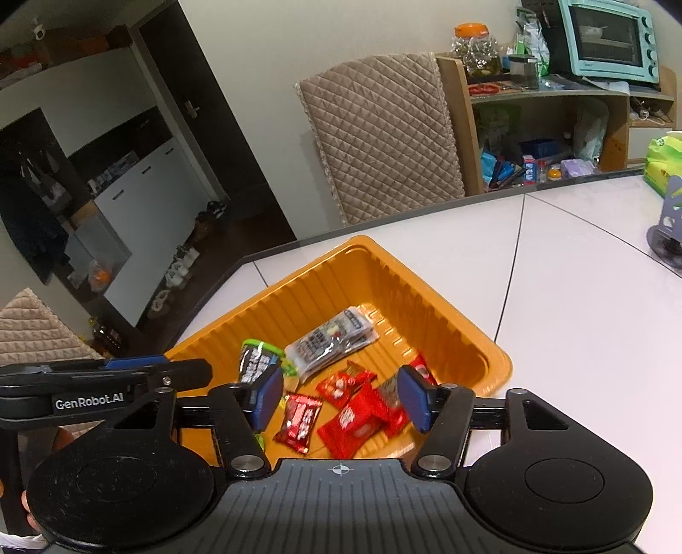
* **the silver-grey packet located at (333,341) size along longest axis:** 87 mm
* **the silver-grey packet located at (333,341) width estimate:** 39 mm
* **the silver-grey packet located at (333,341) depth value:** 299 mm
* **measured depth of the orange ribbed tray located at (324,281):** 329 mm
